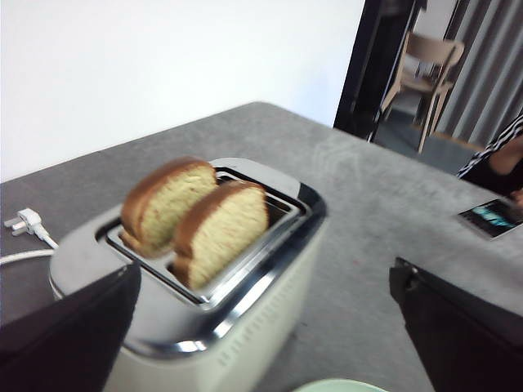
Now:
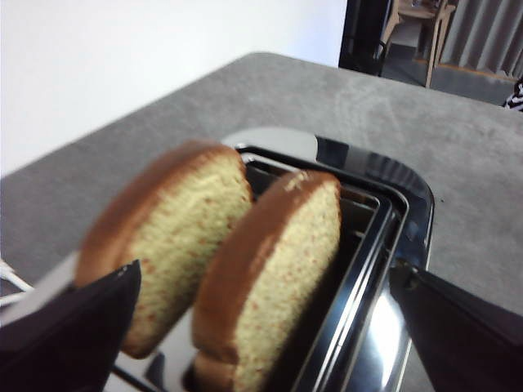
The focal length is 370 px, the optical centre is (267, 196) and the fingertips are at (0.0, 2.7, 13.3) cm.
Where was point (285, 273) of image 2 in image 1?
[223, 227]
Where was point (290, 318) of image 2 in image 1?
[226, 257]
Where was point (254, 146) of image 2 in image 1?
[227, 167]
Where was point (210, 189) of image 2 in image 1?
[194, 183]
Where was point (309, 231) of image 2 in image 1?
[240, 210]
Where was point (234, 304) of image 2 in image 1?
[192, 226]
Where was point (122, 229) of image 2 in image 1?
[148, 191]
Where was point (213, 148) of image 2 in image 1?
[199, 161]
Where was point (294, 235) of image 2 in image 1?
[230, 208]
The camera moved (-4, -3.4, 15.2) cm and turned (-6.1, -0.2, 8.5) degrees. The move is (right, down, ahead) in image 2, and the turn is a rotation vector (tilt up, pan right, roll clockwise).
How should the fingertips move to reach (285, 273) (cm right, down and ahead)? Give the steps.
In image 1: (223, 227)
Lens distortion: small
Without the rotation = (223, 227) rotated by (6.1, 0.2, -8.5) degrees = (227, 194)
Shift in y = 194 − 273 = -79 px
Pixels from centre = 194 − 196 = -2 px
Depth = (focal length × move down − pixels from centre × move ahead) / shift = (370 × (-3.4) − (-2) × 15.2) / (-79) = (-1258 − (-30.4)) / (-79) = -1227.6 / (-79) = 15.5 cm
Right of the camera = (x − centre x) × depth / focal length = (285 − 267) × 15.5 / 370 = 0.8 cm
Down from the camera = (y − centre y) × depth / focal length = (273 − 196) × 15.5 / 370 = 3.2 cm
Offset = (right, down, depth) − fingertips = (0.8, 3.2, 15.5) − (0.0, 2.7, 13.3) = (0.8, 0.5, 2.2) cm
Between the fingers? no
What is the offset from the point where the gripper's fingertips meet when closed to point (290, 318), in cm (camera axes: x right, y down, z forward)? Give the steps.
In image 1: (226, 257)
Lens distortion: small
Without the rotation = (226, 257) rotated by (6.1, 0.2, -8.5) degrees = (234, 222)
Shift in y = 222 − 318 = -96 px
Pixels from centre = 222 − 196 = 26 px
Depth = (focal length × move down − pixels from centre × move ahead) / shift = (370 × (-3.4) − 26 × 15.2) / (-96) = (-1258 − 395.2) / (-96) = -1653.2 / (-96) = 17.2 cm
Right of the camera = (x − centre x) × depth / focal length = (290 − 267) × 17.2 / 370 = 1.1 cm
Down from the camera = (y − centre y) × depth / focal length = (318 − 196) × 17.2 / 370 = 5.7 cm
Offset = (right, down, depth) − fingertips = (1.1, 5.7, 17.2) − (0.0, 2.7, 13.3) = (1.1, 3.0, 3.9) cm
Between the fingers? no
